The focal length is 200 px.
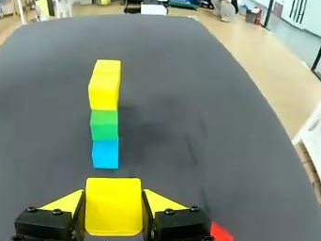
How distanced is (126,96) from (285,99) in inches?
81.81

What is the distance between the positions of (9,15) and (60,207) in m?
4.92

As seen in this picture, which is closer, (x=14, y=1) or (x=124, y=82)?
(x=124, y=82)

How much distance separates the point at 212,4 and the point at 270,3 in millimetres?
1448

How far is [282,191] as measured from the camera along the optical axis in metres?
0.24

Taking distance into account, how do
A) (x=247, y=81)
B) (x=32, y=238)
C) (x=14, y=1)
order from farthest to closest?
1. (x=14, y=1)
2. (x=247, y=81)
3. (x=32, y=238)

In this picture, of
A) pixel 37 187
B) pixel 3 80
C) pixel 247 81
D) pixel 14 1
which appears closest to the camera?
pixel 37 187

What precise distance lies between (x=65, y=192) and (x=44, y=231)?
0.17m

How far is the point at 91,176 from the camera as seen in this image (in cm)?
22.7

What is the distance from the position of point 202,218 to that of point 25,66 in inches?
18.18

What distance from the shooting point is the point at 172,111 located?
321 millimetres

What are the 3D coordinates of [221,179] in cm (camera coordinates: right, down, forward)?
(8.4, 7.7, 24.9)

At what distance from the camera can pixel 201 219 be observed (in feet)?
0.23

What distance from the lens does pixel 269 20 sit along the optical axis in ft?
12.13

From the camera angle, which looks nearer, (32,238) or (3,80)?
(32,238)

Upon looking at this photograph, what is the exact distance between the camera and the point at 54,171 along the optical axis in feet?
0.71

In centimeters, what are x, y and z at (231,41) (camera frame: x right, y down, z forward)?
(105.9, -109.9, 257.5)

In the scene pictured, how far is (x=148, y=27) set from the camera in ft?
1.85

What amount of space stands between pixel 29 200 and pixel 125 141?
5.87 inches

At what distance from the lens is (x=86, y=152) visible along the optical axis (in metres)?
0.24

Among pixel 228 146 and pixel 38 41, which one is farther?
pixel 38 41

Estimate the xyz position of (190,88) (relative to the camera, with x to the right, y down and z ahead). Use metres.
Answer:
(0.057, -0.059, 0.371)

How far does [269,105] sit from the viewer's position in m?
0.38
